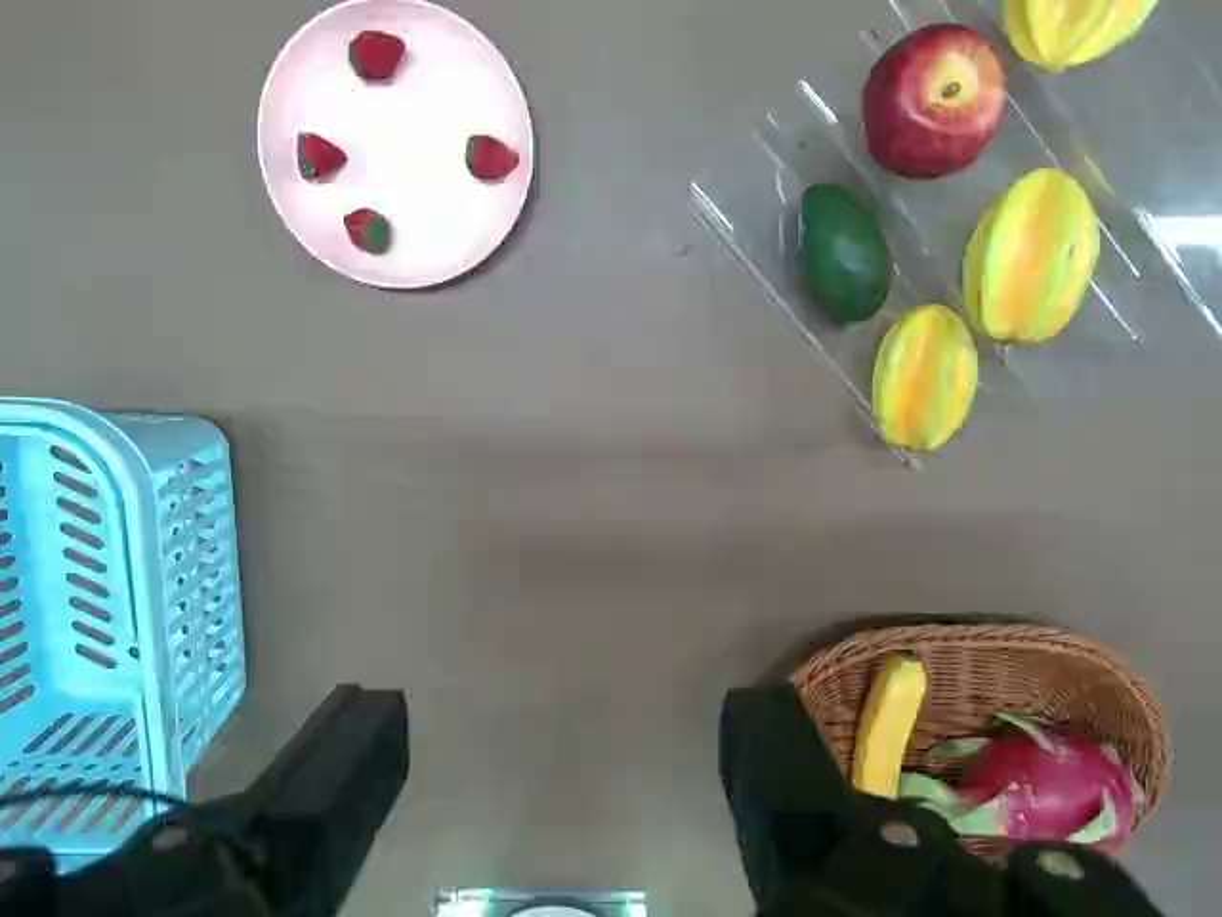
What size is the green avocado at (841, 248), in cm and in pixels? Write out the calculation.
True size: about 9.4 cm
Edges: (820, 185), (864, 317)
Size in pixels = sqrt((864 - 820)^2 + (317 - 185)^2) = 139 px
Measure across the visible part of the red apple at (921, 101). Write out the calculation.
True size: about 7.5 cm
Edges: (863, 101), (1005, 101)
Size in pixels = 1005 - 863 = 142 px
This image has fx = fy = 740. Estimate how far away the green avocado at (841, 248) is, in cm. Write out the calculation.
Distance from the camera = focal length * true size / size in pixels = 740 * 9.4 / 139 = 50.0 cm
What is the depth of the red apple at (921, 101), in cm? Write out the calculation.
Distance from the camera = focal length * true size / size in pixels = 740 * 7.5 / 142 = 39.1 cm
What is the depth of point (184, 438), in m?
0.53
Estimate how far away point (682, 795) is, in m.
0.68
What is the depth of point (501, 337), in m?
0.58
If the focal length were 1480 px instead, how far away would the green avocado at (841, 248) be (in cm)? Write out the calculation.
Distance from the camera = focal length * true size / size in pixels = 1480 * 9.4 / 139 = 100.1 cm
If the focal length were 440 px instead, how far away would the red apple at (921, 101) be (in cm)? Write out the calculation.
Distance from the camera = focal length * true size / size in pixels = 440 * 7.5 / 142 = 23.2 cm
